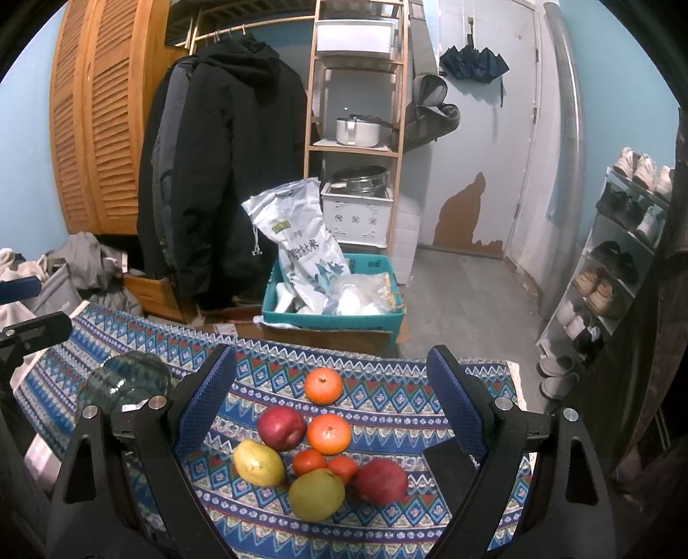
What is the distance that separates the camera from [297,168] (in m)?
0.779

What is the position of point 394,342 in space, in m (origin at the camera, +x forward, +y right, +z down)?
(0.690, 0.167, 0.173)

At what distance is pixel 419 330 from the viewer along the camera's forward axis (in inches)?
43.04

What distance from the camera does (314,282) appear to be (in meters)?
0.704

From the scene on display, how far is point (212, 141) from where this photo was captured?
56.4cm

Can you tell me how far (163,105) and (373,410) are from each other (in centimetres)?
93.8

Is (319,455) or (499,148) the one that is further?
(499,148)

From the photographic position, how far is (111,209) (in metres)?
0.738

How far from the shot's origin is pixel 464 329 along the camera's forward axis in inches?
43.01

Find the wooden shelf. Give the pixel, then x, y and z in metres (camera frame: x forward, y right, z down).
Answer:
(354,150), at (0.742, 0.066, -0.390)

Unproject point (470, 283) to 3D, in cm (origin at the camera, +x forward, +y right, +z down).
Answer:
(140.7, 80.4, 2.8)

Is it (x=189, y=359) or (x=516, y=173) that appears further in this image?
(x=516, y=173)

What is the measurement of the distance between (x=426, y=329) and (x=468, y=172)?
1021 mm

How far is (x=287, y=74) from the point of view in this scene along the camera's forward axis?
73.6 cm

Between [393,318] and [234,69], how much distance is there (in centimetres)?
80.5

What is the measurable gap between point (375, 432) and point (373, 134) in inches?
31.66

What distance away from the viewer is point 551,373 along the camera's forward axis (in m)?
0.779

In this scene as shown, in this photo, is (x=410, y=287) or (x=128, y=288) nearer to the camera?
(x=128, y=288)
